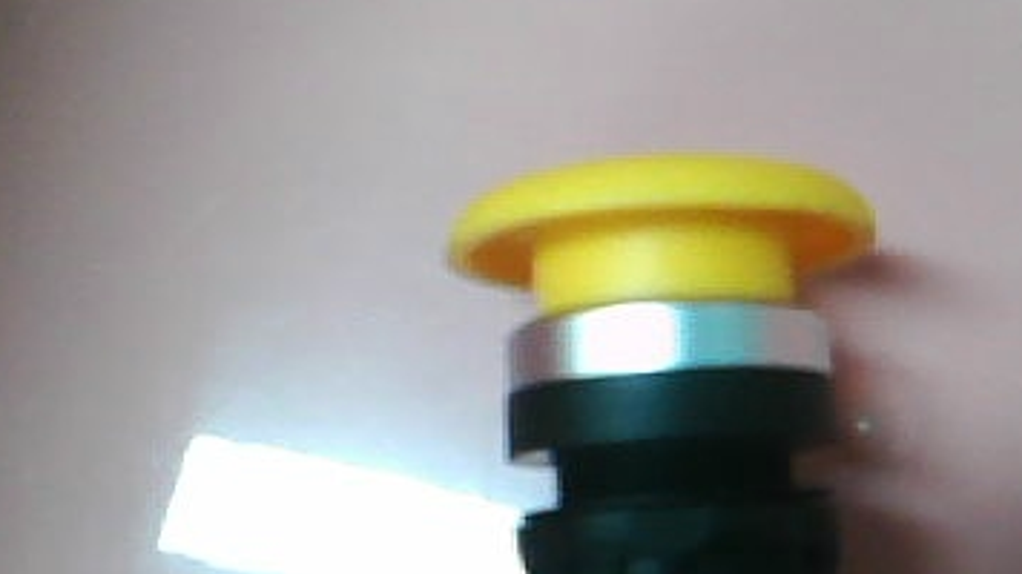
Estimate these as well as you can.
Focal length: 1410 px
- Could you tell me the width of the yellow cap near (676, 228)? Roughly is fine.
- 1 centimeter.
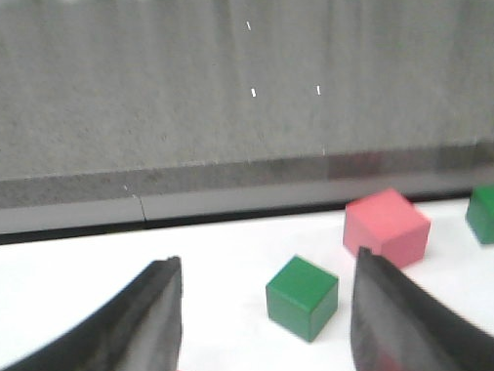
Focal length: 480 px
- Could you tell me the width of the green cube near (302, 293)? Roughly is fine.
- 7 centimeters.
